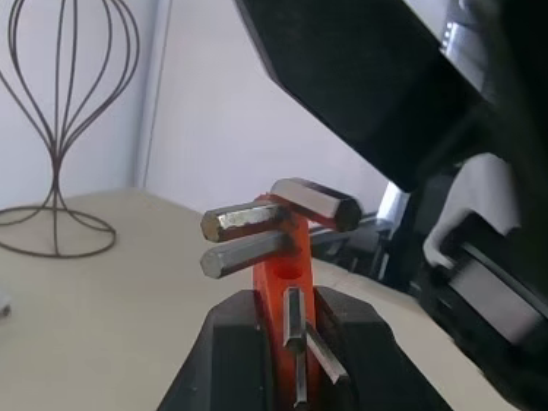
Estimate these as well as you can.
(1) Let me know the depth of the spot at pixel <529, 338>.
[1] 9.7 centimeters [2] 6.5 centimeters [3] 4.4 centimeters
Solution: 1
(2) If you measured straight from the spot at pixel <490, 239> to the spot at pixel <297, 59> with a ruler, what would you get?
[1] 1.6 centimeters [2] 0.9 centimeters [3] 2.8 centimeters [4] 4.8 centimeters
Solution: 4
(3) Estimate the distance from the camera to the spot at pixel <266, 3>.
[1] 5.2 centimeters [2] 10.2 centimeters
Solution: 2
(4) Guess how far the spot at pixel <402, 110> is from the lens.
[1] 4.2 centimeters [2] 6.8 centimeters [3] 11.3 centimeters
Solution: 3
